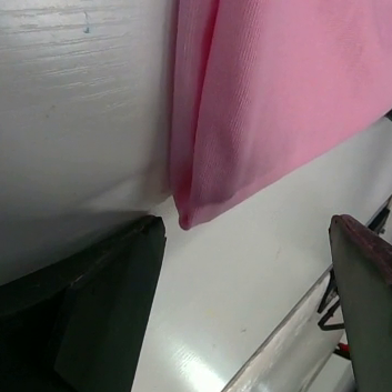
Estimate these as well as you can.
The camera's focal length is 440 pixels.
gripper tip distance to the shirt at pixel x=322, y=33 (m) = 0.070
